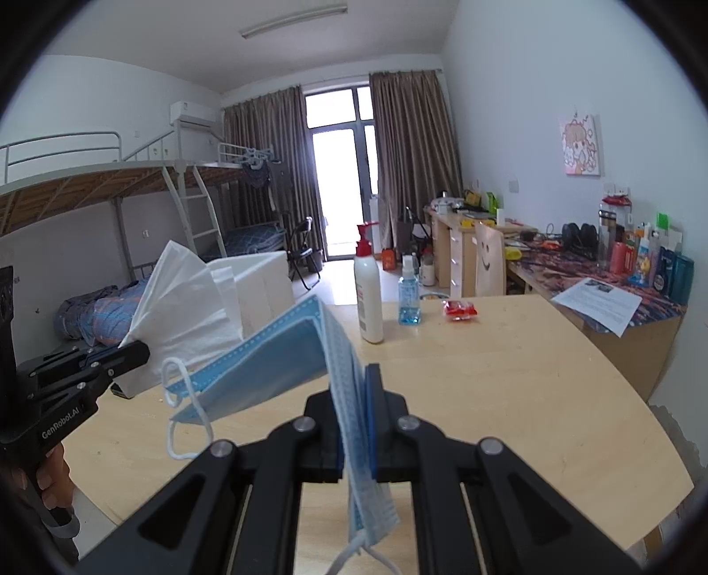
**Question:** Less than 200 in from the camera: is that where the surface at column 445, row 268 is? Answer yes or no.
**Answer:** Yes

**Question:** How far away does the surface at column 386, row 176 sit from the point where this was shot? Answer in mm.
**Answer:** Approximately 3313 mm

